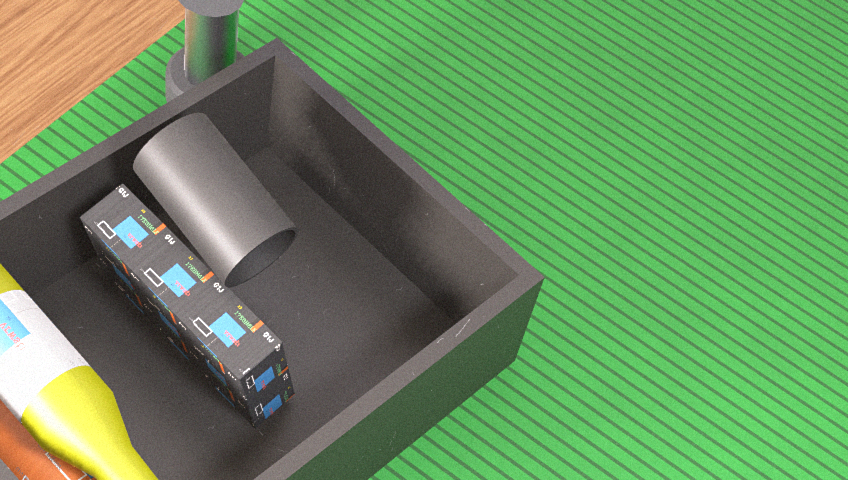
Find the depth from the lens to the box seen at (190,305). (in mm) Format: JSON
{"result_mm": 1120}
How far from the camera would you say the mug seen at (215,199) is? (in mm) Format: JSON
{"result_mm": 1101}
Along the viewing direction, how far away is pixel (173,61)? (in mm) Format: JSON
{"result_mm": 1341}
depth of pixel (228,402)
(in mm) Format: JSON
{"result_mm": 1192}
